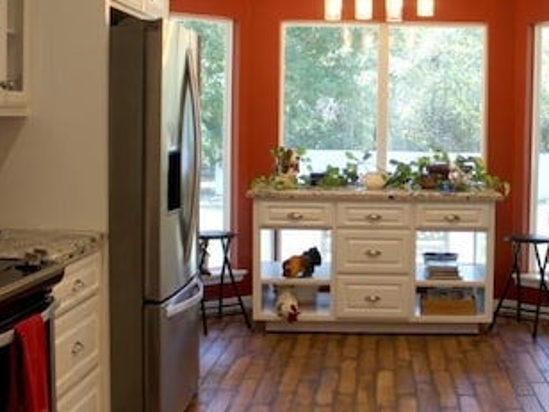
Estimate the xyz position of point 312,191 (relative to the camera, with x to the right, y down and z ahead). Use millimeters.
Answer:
(246, -91, 5675)

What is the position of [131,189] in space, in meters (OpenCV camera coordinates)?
(-0.58, -0.07, 3.71)

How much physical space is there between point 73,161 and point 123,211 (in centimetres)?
28

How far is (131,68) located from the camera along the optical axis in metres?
3.69

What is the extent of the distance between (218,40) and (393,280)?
2116 millimetres

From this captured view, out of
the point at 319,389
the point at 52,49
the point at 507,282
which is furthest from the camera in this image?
the point at 507,282

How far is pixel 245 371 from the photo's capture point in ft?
16.3

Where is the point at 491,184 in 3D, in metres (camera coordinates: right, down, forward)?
(1.42, -0.14, 5.72)

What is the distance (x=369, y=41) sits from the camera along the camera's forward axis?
638 centimetres

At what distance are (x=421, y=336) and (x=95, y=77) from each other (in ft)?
9.71

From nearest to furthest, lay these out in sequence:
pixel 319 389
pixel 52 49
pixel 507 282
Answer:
1. pixel 52 49
2. pixel 319 389
3. pixel 507 282

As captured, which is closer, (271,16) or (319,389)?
(319,389)

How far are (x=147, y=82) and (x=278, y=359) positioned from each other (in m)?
2.12

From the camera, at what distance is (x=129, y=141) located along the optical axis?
3700mm

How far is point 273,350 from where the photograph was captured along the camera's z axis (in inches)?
212

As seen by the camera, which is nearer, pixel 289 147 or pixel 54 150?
pixel 54 150

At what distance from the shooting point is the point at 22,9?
11.9 feet

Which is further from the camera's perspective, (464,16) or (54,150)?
(464,16)

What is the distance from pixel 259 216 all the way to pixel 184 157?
1836 millimetres

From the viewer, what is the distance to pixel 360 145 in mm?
6442

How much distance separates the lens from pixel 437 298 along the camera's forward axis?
5687mm

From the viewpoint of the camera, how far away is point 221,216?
6.43 m

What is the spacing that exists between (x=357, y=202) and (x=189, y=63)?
200cm
